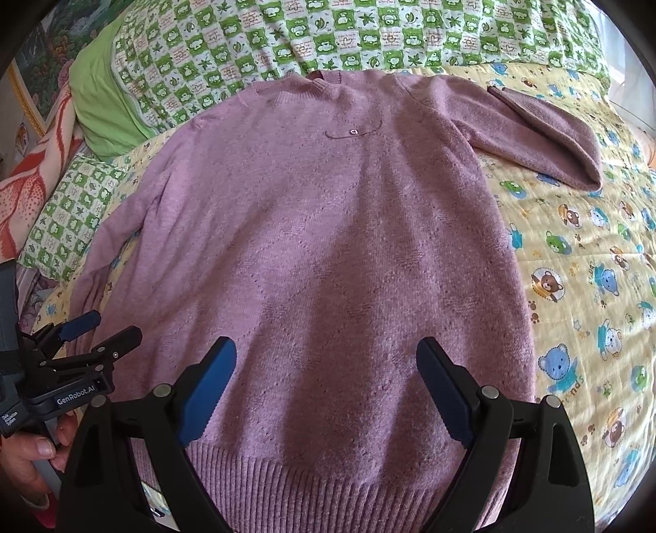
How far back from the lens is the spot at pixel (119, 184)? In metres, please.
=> Approximately 0.442 metres
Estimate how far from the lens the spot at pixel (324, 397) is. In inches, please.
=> Approximately 5.7 inches
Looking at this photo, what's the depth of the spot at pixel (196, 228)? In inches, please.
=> Approximately 10.9 inches
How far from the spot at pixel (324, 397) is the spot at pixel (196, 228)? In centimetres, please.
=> Approximately 24.4 centimetres
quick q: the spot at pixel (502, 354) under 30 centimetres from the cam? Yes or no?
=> Yes
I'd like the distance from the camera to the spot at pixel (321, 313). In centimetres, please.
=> Approximately 18.3 centimetres
